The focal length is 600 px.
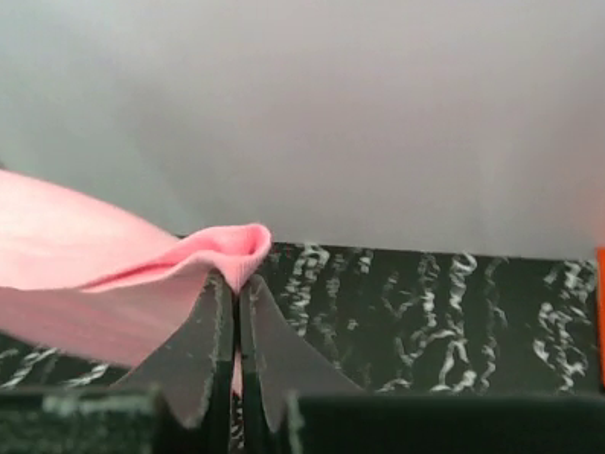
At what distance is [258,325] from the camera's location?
107 millimetres

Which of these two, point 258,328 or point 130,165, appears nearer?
point 258,328

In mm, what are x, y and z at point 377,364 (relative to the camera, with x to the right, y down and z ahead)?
(90, 170, 756)

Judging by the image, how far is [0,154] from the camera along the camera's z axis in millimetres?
963

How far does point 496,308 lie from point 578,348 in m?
0.100

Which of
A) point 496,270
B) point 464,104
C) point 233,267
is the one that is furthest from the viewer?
point 496,270

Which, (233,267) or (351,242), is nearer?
(233,267)

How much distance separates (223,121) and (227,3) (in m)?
0.173

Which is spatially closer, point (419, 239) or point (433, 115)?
point (433, 115)

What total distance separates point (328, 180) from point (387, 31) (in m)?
0.243

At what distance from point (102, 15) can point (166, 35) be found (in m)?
0.082

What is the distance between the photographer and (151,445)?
0.122 ft

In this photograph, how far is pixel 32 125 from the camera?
874 mm

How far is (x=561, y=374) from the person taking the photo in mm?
697

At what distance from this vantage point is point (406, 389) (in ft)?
2.381

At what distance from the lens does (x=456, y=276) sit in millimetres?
817

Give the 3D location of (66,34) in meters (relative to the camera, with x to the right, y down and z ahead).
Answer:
(-0.296, -0.242, 0.713)

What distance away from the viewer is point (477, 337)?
0.750 m

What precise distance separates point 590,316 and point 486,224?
15.7cm

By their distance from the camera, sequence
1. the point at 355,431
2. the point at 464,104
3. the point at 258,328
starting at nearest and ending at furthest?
1. the point at 355,431
2. the point at 258,328
3. the point at 464,104

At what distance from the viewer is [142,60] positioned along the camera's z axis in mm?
716

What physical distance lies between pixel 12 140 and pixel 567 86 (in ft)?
2.601

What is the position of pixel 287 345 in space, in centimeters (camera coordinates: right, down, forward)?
(-0.3, 1.9, 9.7)
